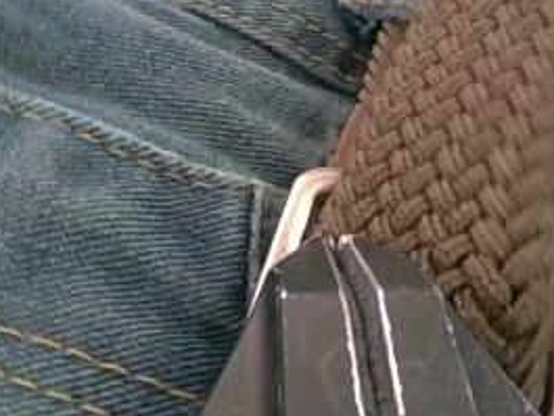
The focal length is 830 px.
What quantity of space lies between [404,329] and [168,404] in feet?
0.122

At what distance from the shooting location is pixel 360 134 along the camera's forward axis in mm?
102

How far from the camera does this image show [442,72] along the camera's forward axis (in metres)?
0.098

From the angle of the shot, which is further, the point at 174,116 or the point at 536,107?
the point at 174,116

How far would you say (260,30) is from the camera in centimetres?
16.2

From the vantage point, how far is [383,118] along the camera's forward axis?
0.326 feet

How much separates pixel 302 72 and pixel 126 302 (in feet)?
0.230

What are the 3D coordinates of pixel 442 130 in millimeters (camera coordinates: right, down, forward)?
(18, -9, 93)

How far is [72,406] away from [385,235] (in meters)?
0.040

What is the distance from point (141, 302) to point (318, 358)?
0.043 metres

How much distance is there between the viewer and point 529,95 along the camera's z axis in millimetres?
91

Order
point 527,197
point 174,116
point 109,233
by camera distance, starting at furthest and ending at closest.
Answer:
point 174,116 > point 109,233 > point 527,197

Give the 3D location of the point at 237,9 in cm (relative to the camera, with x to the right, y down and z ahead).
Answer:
(-0.8, -4.0, 16.4)

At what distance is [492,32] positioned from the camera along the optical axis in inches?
3.85

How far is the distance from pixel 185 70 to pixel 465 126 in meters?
0.064

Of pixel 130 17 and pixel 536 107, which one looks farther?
pixel 130 17

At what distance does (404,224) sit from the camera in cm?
9.0

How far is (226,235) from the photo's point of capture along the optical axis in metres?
0.114

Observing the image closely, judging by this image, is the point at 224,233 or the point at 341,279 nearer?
the point at 341,279

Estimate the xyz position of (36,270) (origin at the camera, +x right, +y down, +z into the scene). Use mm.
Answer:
(-30, 8, 101)

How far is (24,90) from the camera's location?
12.5 centimetres

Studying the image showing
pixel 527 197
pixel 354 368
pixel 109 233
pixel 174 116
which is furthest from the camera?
pixel 174 116
